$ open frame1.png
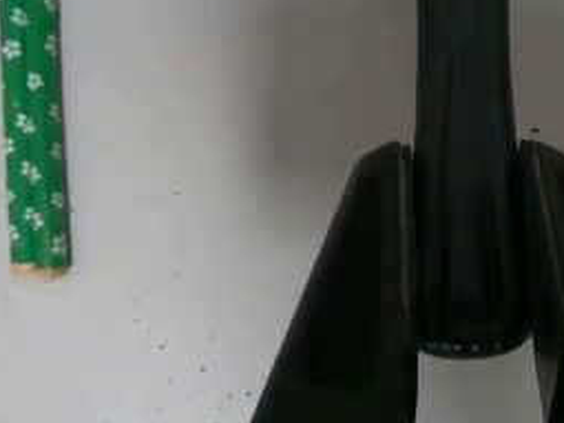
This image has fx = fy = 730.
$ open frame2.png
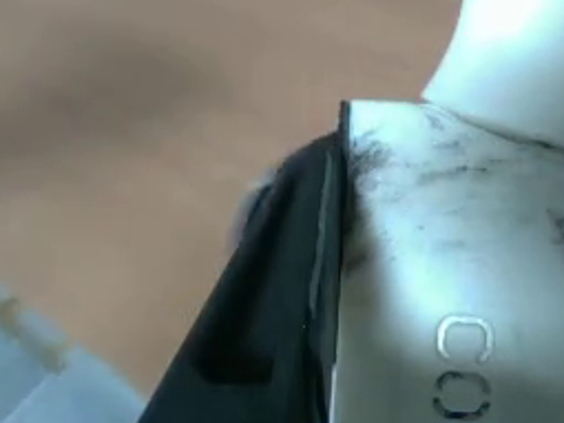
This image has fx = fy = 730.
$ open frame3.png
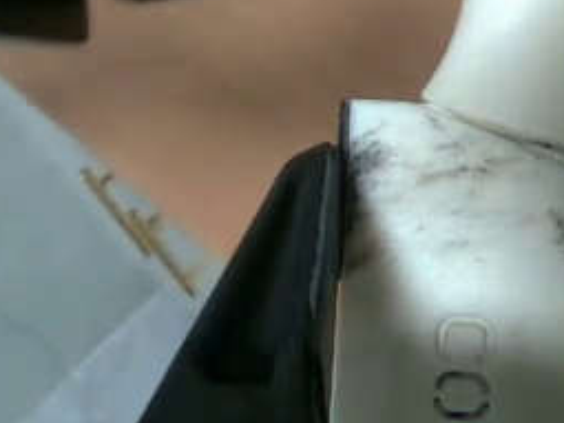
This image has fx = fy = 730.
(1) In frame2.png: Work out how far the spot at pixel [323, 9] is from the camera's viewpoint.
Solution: 83.0 centimeters
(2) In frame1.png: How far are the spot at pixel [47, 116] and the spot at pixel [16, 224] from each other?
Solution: 3.0 centimeters
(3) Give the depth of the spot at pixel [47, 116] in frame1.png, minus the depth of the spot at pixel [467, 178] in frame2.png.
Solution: 7.9 centimeters
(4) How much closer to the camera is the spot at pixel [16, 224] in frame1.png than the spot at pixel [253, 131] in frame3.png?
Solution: 41.0 centimeters
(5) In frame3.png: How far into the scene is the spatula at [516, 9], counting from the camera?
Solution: 12.3 centimeters
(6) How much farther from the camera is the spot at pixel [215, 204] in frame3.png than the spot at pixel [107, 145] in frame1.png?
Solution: 37.0 centimeters
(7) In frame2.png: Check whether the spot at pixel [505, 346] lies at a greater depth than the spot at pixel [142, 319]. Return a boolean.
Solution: False
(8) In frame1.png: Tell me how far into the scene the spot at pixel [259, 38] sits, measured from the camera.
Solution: 19.1 centimeters
